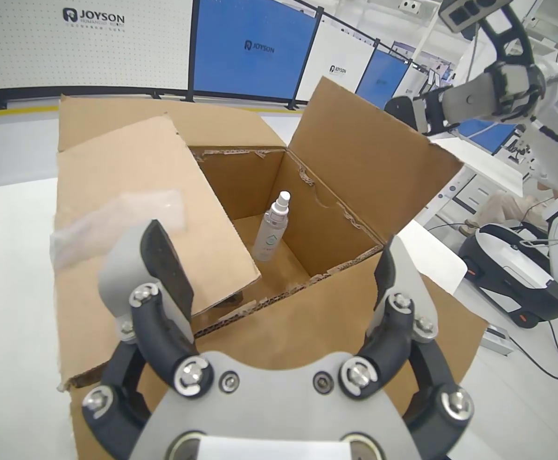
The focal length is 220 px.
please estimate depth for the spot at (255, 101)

107.7 inches

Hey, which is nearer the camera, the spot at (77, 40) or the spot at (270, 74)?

the spot at (77, 40)

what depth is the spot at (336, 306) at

7.2 inches

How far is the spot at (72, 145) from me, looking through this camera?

8.7 inches

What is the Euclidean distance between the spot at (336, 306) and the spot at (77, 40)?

94.8 inches

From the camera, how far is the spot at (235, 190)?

15.2 inches

